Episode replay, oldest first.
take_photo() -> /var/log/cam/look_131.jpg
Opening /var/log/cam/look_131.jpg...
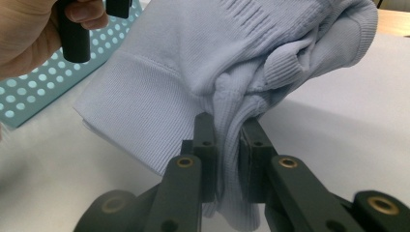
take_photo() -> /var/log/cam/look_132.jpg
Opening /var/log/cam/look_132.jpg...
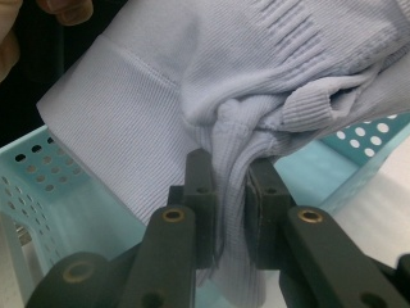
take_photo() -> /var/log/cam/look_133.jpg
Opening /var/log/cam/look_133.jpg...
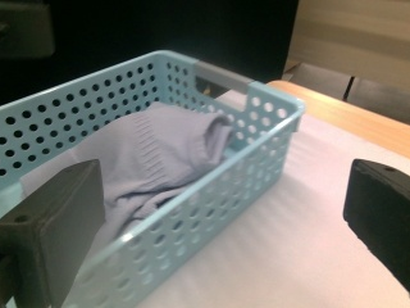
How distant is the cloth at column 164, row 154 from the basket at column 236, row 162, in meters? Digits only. 0.071
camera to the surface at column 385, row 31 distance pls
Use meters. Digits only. 1.121
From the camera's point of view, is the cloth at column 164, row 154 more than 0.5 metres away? no
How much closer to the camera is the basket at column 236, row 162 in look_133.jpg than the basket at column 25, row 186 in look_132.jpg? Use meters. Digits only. 0.063
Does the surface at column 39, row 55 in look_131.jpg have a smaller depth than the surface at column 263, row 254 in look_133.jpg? yes
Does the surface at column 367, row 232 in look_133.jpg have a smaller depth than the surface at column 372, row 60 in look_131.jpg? yes
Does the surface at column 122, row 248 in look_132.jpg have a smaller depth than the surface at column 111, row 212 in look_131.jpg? no
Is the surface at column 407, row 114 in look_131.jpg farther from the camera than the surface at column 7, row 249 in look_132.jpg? yes
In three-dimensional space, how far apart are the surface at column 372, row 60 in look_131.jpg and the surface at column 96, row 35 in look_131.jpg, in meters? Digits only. 0.376
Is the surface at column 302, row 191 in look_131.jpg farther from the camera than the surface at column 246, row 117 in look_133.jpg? no
